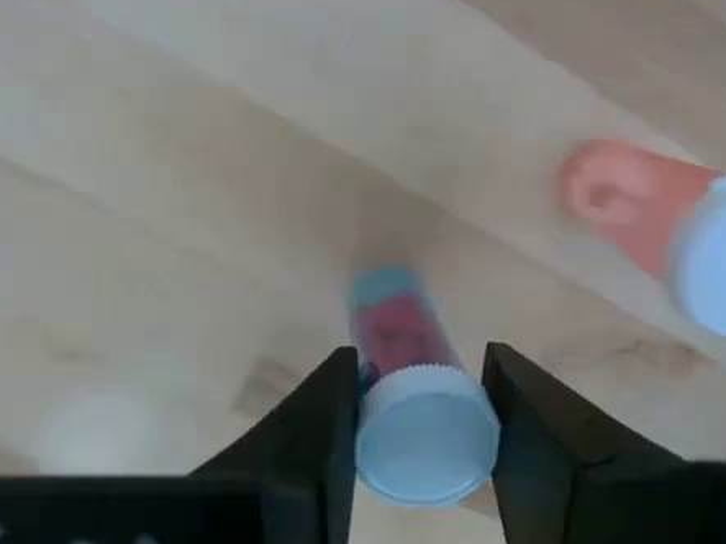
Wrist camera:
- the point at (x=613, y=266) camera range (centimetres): 15
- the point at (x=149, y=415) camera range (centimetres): 17
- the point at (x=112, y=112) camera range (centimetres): 13
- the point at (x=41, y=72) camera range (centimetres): 13
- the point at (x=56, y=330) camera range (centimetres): 16
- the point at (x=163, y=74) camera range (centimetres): 13
